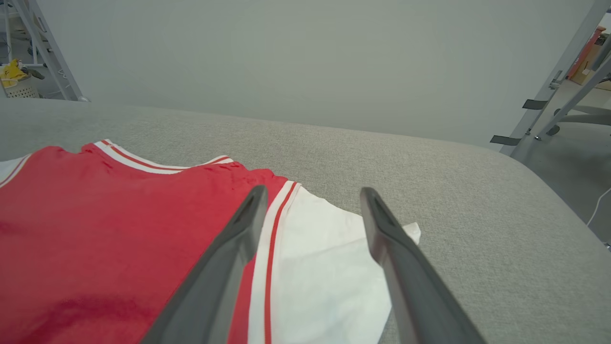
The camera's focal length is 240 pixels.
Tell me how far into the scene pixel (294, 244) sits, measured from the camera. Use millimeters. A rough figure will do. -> Roughly 191 mm from the viewpoint.
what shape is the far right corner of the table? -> it's rounded, curving smoothly instead of coming to a sharp point.
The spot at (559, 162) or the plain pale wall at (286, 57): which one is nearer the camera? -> The plain pale wall, it seems.
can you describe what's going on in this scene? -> a red and white garment with striped trim is spread out on a grey, textured tabletop, with two dark gripper fingers reaching in from the bottom. behind the table is a plain pale wall, and parts of metal frames or racks show at the left and right edges.
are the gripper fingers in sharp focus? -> no, they look blurry
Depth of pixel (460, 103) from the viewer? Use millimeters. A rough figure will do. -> Looks like 509 mm.
